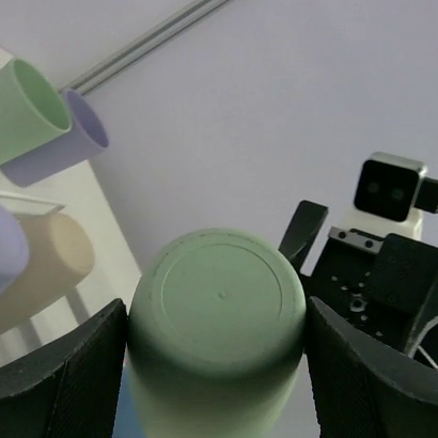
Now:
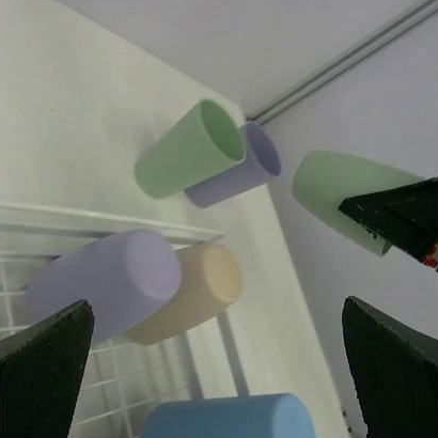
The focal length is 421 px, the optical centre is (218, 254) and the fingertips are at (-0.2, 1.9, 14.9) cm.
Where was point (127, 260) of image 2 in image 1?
out of view
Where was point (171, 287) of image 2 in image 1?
[19, 262]
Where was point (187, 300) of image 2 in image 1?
[35, 278]
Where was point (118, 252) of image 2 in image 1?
out of view
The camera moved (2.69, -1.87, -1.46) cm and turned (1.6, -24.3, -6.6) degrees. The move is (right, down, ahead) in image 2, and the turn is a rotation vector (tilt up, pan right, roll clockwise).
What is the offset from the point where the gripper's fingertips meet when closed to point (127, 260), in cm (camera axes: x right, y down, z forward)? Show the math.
In image 1: out of view, so can't triangulate
Depth by eye ~ 26.7 cm
Right of the camera = (x - centre x) * depth / focal length = (127 - 218) * 26.7 / 421 = -5.8 cm
Down from the camera = (y - centre y) * depth / focal length = (260 - 254) * 26.7 / 421 = 0.4 cm
From the fingertips = (right, down, depth) - fingertips = (-5.8, 0.4, 26.7) - (-0.2, 1.9, 14.9) = (-5.6, -1.5, 11.8) cm
Is that point where the fingertips would close? no
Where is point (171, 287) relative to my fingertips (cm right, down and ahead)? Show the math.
In image 1: (19, 262)
Lens distortion: small
Without the rotation = (19, 262) rotated by (-1.6, 24.3, 6.6) degrees = (210, 262)
Disparity in x = 210 - 171 = 39 px
Pixels from centre = 210 - 218 = -8 px
Depth = (focal length * move right - pixels from centre * move ahead) / disparity = (421 * 2.69 - (-8) * (-1.46)) / 39 = (1132.49 - 11.68) / 39 = 1120.81 / 39 = 28.7 cm
Right of the camera = (x - centre x) * depth / focal length = (171 - 218) * 28.7 / 421 = -3.2 cm
Down from the camera = (y - centre y) * depth / focal length = (287 - 254) * 28.7 / 421 = 2.2 cm
From the fingertips = (right, down, depth) - fingertips = (-3.2, 2.2, 28.7) - (-0.2, 1.9, 14.9) = (-3.0, 0.3, 13.8) cm
Is that point where the fingertips would close? no
